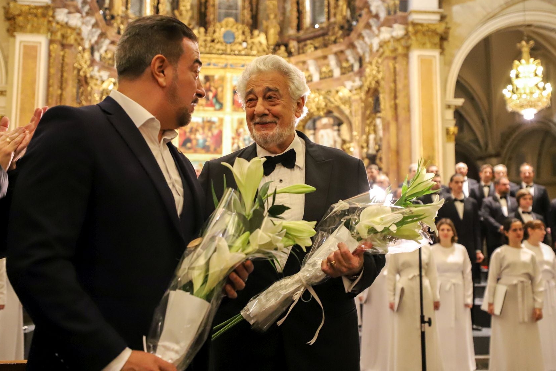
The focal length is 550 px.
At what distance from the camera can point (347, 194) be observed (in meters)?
2.55

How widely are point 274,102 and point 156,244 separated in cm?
112

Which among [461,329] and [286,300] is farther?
[461,329]

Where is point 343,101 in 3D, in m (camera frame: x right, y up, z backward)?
(1.73, 2.19, -14.44)

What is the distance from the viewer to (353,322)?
2423 mm

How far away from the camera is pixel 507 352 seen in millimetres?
6253

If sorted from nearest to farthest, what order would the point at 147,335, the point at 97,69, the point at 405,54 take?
the point at 147,335
the point at 405,54
the point at 97,69

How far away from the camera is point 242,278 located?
178 cm

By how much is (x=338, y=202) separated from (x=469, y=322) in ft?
18.2

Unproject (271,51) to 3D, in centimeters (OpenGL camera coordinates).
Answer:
(-20, 389, -1597)

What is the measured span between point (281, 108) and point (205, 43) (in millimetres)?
14086

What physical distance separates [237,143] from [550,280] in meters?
9.46

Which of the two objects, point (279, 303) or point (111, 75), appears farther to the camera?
point (111, 75)

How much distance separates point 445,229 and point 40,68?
27.4 ft

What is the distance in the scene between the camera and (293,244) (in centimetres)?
180

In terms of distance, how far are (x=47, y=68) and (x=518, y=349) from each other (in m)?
9.71

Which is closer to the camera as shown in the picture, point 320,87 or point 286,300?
point 286,300

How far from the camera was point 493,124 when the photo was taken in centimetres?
1828

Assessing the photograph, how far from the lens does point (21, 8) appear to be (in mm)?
10676

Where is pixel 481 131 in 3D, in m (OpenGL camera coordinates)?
(6.87, 1.82, -18.64)

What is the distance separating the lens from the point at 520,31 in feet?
51.9

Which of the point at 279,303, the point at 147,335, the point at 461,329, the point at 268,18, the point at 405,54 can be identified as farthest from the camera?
the point at 268,18

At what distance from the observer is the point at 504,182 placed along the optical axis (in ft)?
31.1
